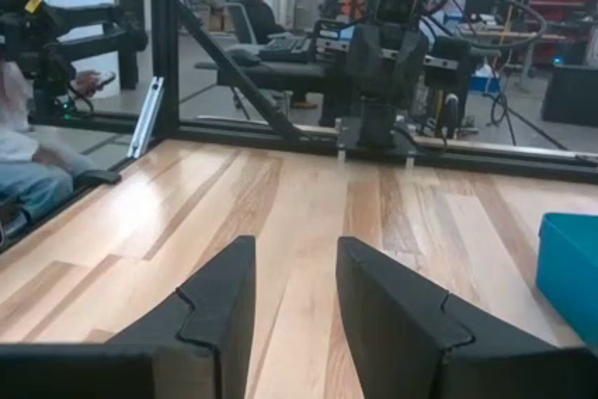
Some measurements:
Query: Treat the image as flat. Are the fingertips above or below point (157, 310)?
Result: above
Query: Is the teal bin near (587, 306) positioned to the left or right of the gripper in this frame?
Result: right
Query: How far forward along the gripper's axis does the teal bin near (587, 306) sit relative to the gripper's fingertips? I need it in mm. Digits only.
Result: 195
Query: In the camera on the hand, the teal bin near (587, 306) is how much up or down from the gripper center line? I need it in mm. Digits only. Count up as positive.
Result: -162
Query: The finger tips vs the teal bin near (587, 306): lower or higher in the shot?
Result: higher
